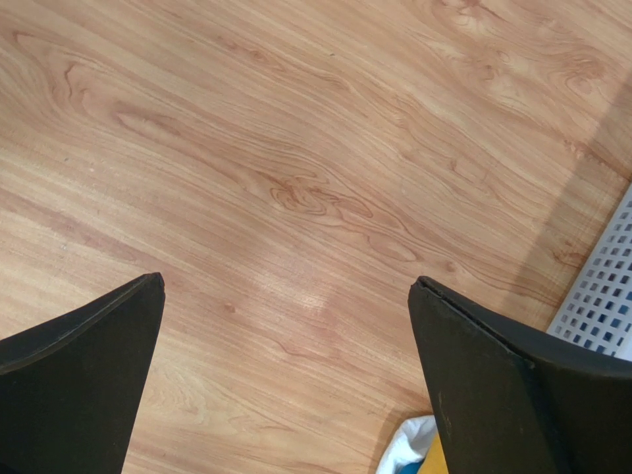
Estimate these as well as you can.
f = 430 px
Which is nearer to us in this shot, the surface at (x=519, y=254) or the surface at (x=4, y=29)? The surface at (x=4, y=29).
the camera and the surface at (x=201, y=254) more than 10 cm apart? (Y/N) Y.
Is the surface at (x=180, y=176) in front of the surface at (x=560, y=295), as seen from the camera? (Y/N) Y.
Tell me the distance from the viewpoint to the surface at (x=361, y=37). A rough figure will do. 32 cm.
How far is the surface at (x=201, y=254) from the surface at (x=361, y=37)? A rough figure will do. 20 cm.
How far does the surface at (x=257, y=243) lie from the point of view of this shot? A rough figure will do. 33 cm.
